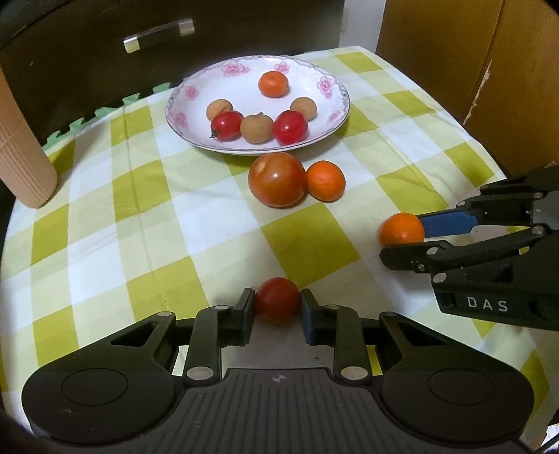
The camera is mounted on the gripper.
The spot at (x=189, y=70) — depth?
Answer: Approx. 0.302 m.
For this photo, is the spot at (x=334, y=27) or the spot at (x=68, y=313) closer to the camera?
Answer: The spot at (x=68, y=313).
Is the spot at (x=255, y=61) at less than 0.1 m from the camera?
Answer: No.
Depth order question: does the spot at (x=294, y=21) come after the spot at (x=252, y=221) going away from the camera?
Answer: Yes.
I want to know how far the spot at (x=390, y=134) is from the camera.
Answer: Approx. 0.255 m.
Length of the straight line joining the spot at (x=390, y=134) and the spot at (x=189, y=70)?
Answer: Approx. 0.284 m.
